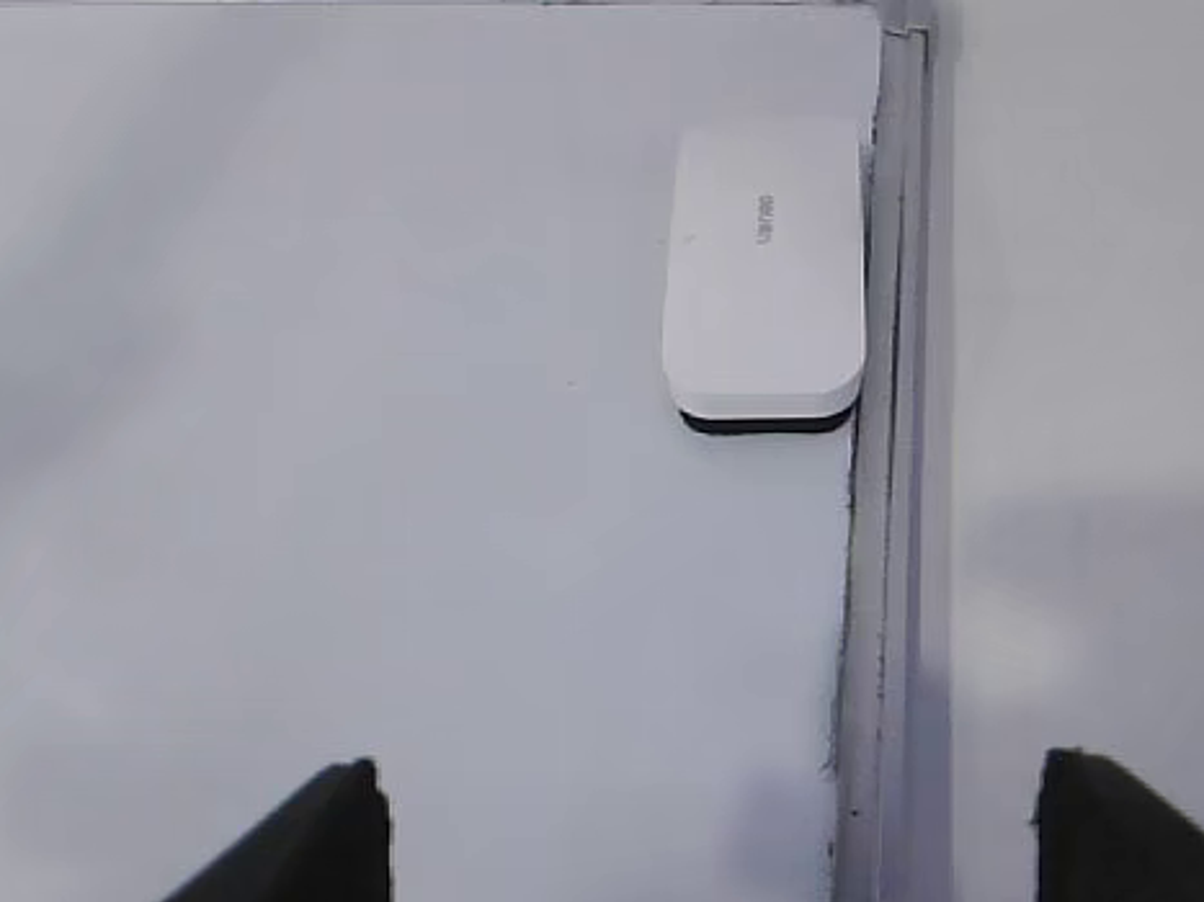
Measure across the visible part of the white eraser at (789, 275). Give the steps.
True span ≈ 6.2 cm
Endpoints: (669, 275), (862, 275)
Apparent span = 862 - 669 = 193 px
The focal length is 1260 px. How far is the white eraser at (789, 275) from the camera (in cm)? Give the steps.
Depth = focal length × true span / apparent span = 1260 × 6.2 / 193 = 40.5 cm
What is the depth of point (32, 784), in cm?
34.2
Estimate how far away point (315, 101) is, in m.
0.516
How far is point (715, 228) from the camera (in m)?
0.417
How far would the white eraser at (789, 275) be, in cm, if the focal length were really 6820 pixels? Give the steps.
Depth = focal length × true span / apparent span = 6820 × 6.2 / 193 = 219.1 cm
